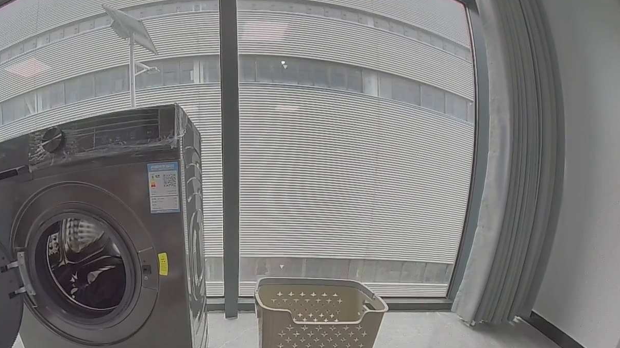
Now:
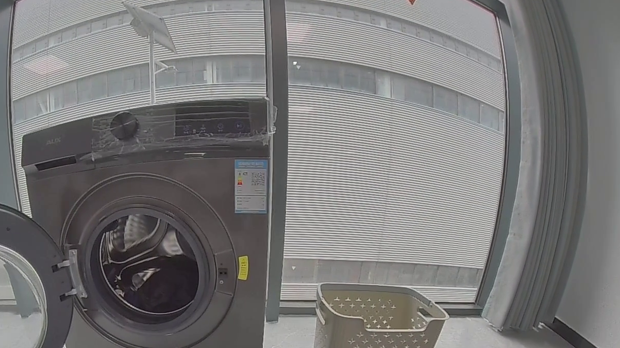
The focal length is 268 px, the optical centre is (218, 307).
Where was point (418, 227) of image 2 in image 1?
[379, 222]
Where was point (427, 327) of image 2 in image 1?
[363, 319]
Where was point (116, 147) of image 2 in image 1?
[47, 159]
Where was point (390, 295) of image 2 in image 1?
[336, 288]
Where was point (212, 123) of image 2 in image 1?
[126, 132]
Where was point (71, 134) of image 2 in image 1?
[14, 149]
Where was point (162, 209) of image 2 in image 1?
[89, 213]
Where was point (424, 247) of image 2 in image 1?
[388, 241]
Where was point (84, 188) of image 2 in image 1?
[26, 197]
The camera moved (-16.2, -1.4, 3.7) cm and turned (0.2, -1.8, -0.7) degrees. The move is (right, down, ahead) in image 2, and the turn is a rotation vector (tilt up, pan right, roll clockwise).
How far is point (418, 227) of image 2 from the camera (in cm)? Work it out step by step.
Match in image 1: (379, 222)
Lens distortion: too large to triangulate
Estimated depth ≈ 117.8 cm
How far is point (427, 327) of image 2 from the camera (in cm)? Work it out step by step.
Match in image 1: (363, 319)
Lens distortion: too large to triangulate
Estimated depth ≈ 61.8 cm
